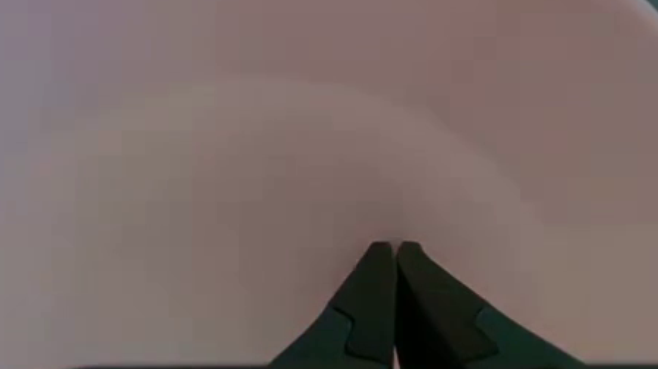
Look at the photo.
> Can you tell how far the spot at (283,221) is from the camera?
0.118 metres.
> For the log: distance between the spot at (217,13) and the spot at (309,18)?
0.020 metres.
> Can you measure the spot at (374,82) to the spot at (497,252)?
0.053 metres.
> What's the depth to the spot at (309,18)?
0.107 metres.
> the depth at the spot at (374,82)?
0.112 metres.
